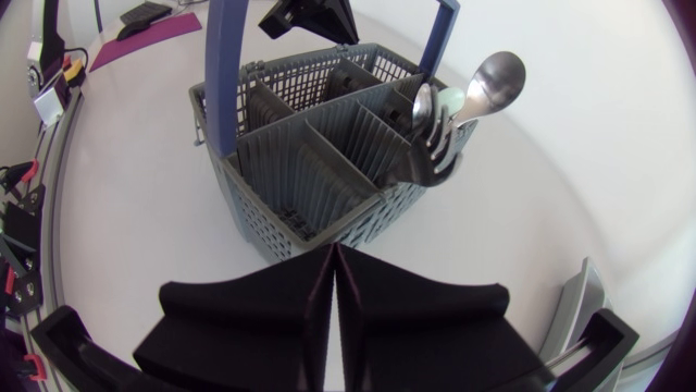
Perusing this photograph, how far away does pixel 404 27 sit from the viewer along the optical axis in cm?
66.0

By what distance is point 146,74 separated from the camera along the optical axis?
0.346m

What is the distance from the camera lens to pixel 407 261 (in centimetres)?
23.5

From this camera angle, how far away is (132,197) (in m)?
0.209

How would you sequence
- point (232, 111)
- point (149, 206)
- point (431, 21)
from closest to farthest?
point (232, 111)
point (149, 206)
point (431, 21)

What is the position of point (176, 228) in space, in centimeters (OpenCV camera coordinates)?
(-16.1, 4.4, 20.6)

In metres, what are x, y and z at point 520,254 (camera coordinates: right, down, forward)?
(0.253, 0.098, 0.265)

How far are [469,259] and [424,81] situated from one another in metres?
0.209

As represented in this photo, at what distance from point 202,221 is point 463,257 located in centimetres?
28.4

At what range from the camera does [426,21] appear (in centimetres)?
58.6

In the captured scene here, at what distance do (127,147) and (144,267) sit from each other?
0.589 feet

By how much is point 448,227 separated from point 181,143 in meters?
0.347

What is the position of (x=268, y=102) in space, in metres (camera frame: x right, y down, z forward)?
(-0.058, -0.066, 0.191)

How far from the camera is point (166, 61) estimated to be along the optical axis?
380mm

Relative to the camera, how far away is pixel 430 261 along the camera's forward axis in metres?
0.239

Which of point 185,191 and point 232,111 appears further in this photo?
point 185,191

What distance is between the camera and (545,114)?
0.425m

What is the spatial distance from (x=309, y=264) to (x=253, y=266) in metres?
0.155

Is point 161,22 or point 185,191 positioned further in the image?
point 161,22

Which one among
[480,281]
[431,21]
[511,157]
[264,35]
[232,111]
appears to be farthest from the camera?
[431,21]

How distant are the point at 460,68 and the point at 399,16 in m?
0.271

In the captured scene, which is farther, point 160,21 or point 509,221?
point 160,21

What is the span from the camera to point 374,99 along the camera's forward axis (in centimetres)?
20.2
